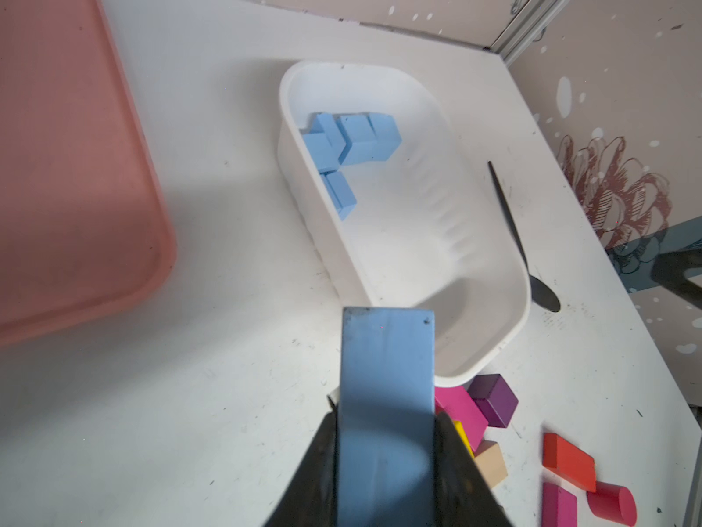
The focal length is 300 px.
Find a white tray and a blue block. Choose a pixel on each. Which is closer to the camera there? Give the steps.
White tray: pixel (422, 246), depth ≈ 30.2 cm
Blue block: pixel (387, 414), depth ≈ 8.5 cm
Comparison: 8.5 < 30.2
Closer: blue block
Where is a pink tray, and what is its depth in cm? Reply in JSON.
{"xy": [71, 238], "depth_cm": 16.7}
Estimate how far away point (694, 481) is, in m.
0.415
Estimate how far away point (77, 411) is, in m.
0.149
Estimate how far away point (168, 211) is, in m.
0.198
